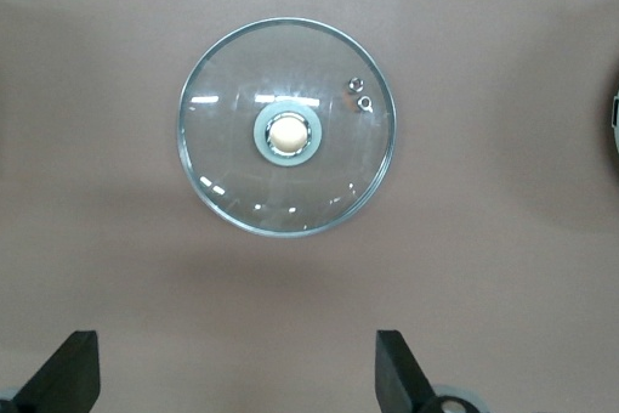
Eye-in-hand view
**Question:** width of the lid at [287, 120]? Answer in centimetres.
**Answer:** 23.9 cm

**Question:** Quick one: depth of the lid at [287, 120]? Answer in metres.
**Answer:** 0.511 m

